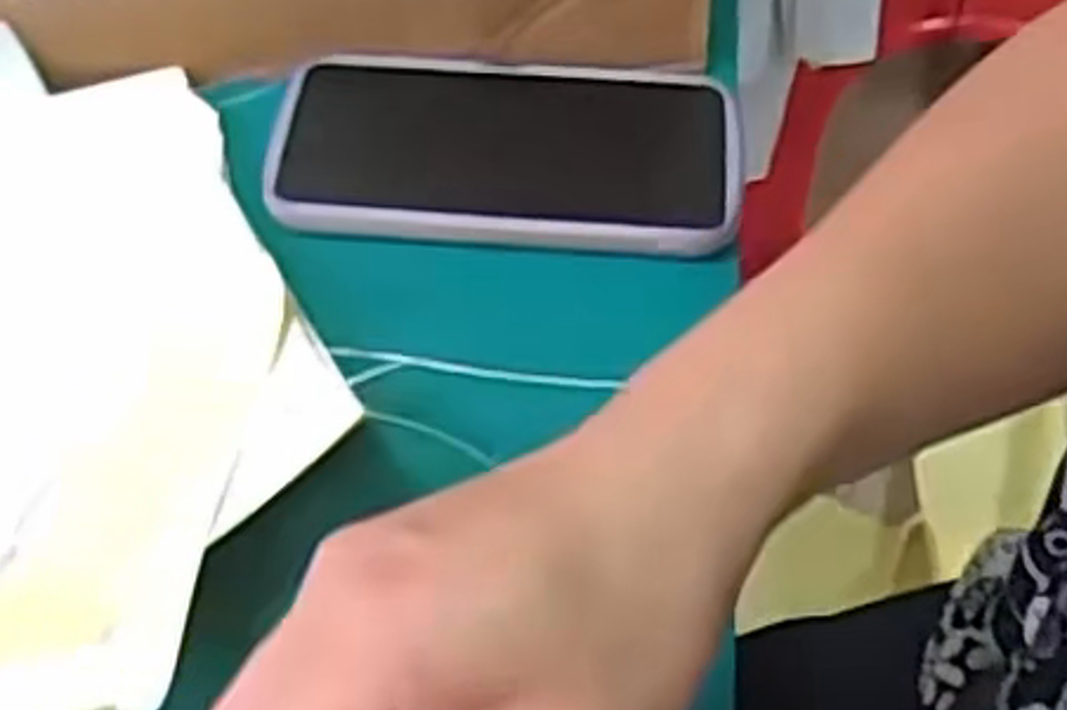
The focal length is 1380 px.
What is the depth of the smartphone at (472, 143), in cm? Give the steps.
Opposite edges: (267, 152), (743, 179)
Physical span across the line of sight: about 17.4 cm
Span in pixels = sqrt((743 - 267)^2 + (179 - 152)^2) = 477 px
Distance from the camera = focal length * physical span / span in pixels = 1380 * 17.4 / 477 = 50.3 cm
